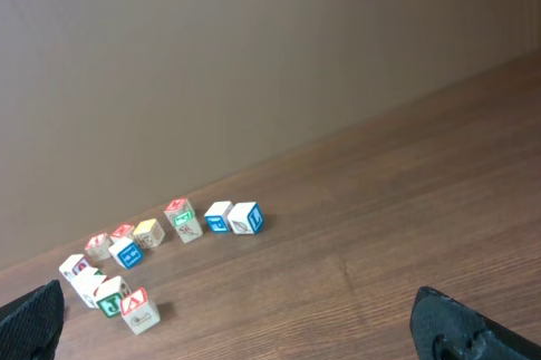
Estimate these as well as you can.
side shift to align with the cube at [244, 215]	0.7 cm to the right
